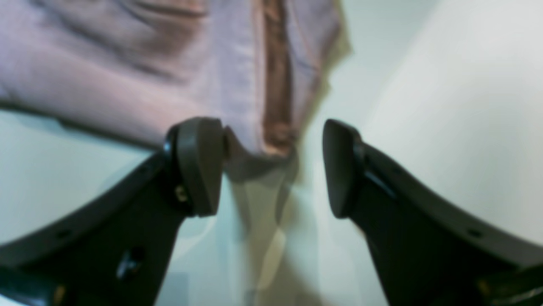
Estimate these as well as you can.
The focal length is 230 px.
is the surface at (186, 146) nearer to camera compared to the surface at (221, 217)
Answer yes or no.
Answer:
yes
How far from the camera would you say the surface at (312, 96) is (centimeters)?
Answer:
12.1
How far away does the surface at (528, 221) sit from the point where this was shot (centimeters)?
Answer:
13.4
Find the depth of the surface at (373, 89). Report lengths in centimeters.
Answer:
12.4
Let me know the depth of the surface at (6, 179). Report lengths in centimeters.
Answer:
11.6
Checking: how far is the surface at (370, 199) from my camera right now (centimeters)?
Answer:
7.7
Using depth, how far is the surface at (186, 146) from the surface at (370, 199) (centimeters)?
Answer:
6.3
